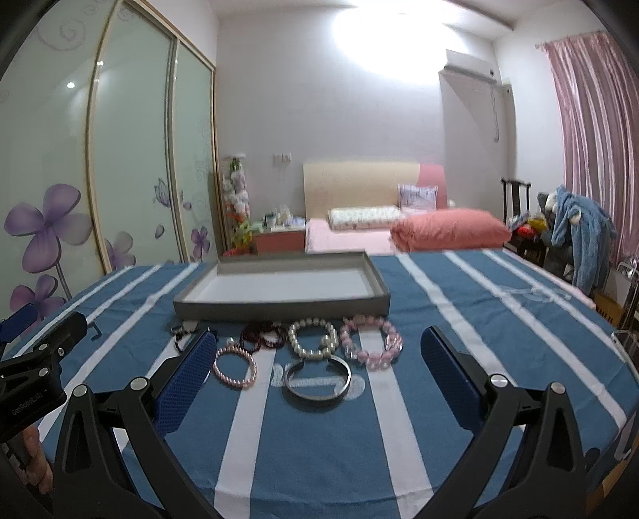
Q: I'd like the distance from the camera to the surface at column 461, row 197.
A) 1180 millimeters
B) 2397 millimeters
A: B
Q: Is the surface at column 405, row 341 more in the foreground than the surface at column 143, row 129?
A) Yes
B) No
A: A
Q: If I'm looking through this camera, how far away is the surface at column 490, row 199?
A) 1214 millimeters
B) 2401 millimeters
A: B
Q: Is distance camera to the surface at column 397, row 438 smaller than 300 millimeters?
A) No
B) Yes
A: B
